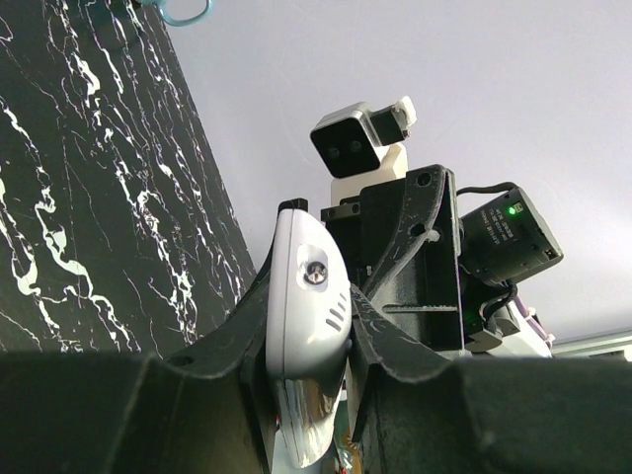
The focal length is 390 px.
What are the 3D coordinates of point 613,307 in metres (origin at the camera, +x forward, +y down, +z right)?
(0.761, 0.134, 0.592)

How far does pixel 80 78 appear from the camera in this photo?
396mm

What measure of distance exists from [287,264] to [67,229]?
1.051 feet

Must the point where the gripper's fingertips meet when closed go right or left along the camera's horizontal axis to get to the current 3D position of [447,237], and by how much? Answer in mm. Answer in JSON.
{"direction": "right", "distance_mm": 71}

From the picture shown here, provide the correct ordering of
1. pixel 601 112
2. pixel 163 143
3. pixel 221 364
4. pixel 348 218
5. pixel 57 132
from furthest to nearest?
pixel 601 112
pixel 163 143
pixel 57 132
pixel 348 218
pixel 221 364

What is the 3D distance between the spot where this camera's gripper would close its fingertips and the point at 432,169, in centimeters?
10.3

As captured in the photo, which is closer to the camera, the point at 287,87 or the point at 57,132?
the point at 57,132

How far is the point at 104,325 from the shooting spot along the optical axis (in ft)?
1.131

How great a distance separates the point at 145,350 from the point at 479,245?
331 mm

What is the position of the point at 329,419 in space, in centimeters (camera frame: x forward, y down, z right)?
(10.8, 5.0, 0.3)

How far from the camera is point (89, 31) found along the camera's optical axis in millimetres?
431

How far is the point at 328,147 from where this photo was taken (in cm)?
26.7

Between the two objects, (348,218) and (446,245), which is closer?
(446,245)

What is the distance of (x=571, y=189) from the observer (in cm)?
70.1

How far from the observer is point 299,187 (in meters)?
0.748

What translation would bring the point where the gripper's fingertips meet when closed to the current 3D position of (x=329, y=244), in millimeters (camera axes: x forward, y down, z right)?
(-51, -18, 5)

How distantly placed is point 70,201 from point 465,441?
1.283ft

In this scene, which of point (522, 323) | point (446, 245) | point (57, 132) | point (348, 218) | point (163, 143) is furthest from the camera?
point (163, 143)

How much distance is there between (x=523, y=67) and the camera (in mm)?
649

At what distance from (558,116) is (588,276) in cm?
31.8

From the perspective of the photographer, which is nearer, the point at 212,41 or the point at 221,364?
the point at 221,364

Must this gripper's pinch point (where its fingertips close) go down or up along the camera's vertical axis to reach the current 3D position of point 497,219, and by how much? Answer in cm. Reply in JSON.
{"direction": "up", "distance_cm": 3.4}

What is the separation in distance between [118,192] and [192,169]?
0.633ft

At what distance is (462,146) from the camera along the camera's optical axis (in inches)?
27.45

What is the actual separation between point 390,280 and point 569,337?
803 millimetres

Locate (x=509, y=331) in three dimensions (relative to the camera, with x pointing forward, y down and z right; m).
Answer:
(0.350, 0.083, 0.175)

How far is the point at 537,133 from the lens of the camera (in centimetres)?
67.8
